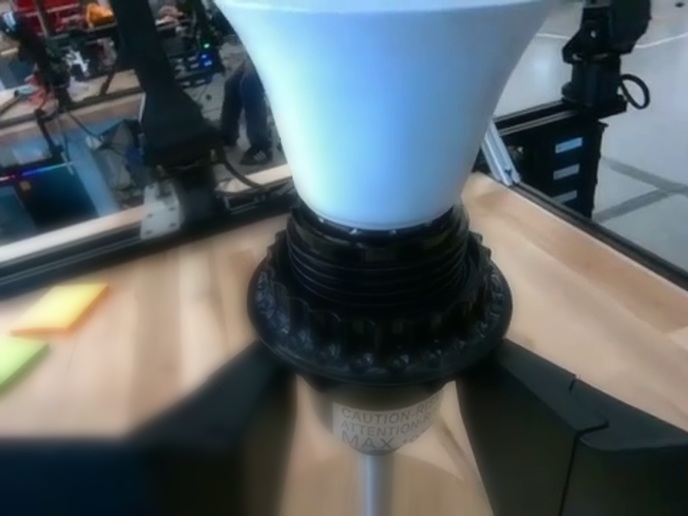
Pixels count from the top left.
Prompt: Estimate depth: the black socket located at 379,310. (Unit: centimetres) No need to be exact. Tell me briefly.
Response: That's 8 cm.

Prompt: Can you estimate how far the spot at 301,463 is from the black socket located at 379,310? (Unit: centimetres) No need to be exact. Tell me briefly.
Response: About 24 cm apart.

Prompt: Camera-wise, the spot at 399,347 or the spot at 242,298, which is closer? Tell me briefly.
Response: The spot at 399,347 is nearer the lens.

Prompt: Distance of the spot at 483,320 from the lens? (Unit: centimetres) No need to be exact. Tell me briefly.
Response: It's 8 cm away.

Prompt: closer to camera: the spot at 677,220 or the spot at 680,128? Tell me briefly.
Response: Looks like the spot at 677,220.

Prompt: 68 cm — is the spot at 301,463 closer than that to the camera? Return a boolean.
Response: True

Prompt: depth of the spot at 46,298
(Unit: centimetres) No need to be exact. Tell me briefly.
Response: About 48 cm from the camera.

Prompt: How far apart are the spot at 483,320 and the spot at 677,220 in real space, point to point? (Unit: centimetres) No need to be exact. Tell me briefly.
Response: Roughly 210 cm in a straight line.

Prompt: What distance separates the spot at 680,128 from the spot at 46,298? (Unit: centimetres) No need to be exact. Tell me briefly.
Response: Straight line: 281 cm.

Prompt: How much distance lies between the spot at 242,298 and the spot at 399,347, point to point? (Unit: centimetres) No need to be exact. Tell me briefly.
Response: Roughly 36 cm in a straight line.

